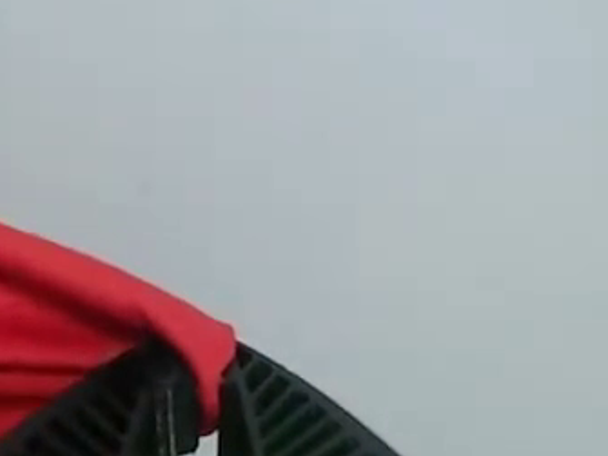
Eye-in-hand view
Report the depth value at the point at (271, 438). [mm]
Roughly 102 millimeters
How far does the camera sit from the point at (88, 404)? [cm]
Roughly 10.7 centimeters
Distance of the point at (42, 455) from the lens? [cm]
Roughly 9.7 centimeters
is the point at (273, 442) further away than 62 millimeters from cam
Yes
